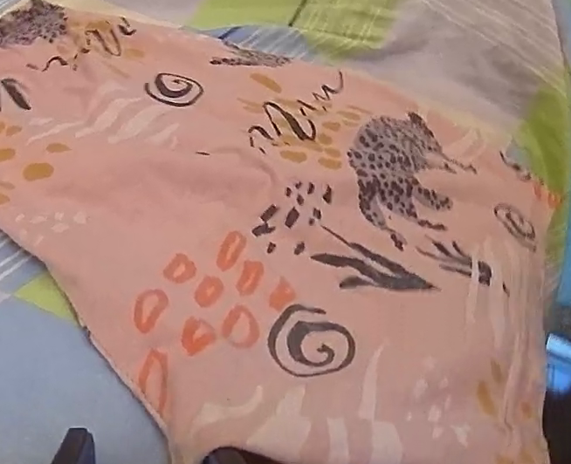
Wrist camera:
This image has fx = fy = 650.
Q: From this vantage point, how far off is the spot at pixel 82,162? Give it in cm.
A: about 26 centimeters
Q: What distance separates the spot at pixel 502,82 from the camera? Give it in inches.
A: about 19 inches
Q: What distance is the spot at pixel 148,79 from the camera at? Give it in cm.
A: about 36 centimeters
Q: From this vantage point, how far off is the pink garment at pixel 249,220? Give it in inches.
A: about 10 inches
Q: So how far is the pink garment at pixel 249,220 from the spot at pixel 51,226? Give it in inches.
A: about 3 inches
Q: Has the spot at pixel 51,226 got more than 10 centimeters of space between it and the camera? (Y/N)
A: Y
